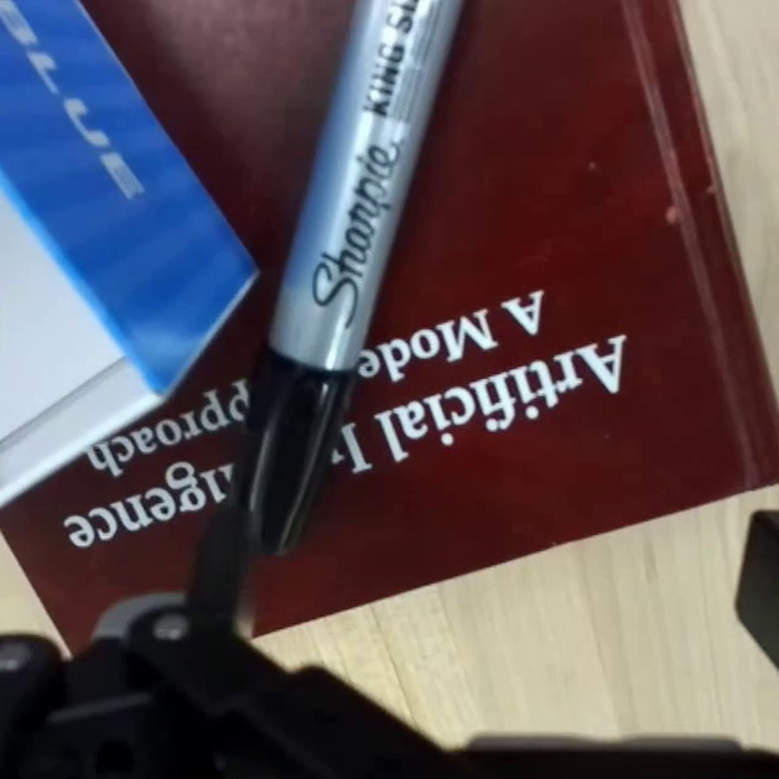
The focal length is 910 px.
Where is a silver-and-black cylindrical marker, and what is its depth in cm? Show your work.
Position in the image: (359, 219)
Edges: (290, 255), (380, 279)
Span in the image = √((380 − 290)² + (279 − 255)²) = 93 px
Actual span ≈ 2.0 cm
Distance = focal length × actual span ÷ span in the image = 910 × 2.0 ÷ 93 = 19.6 cm
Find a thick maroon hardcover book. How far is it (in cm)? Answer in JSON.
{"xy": [564, 415], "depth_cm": 21.7}
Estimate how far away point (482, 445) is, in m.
0.22
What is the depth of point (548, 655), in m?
0.28
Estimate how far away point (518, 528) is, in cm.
22.9
